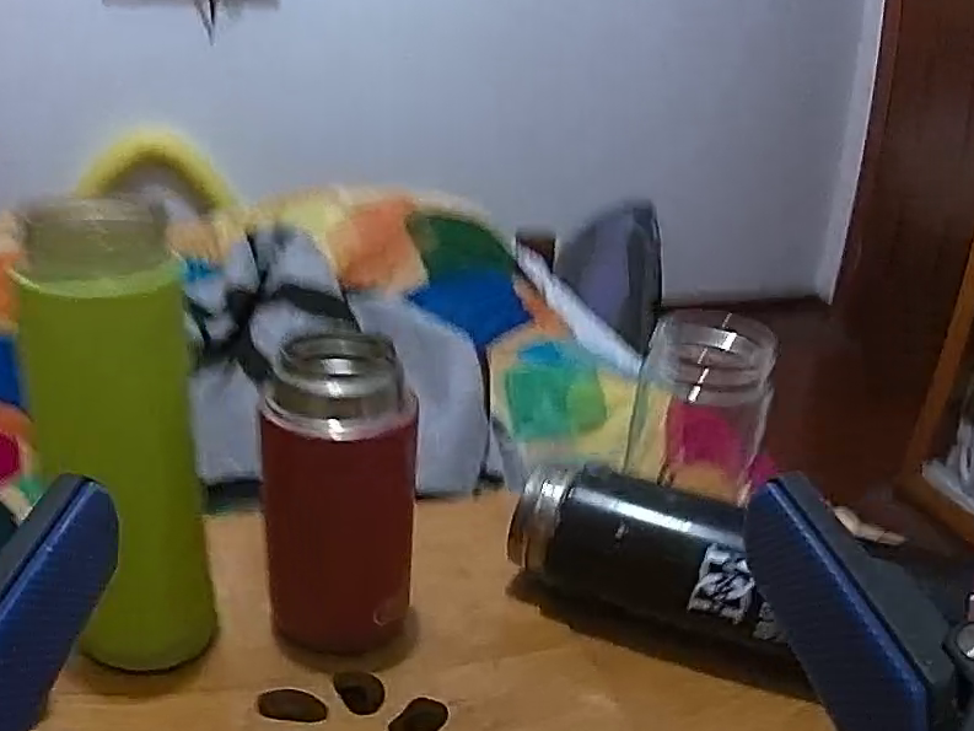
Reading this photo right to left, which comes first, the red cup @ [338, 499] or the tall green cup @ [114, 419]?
The red cup.
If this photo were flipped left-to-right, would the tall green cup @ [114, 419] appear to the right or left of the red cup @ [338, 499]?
Right.
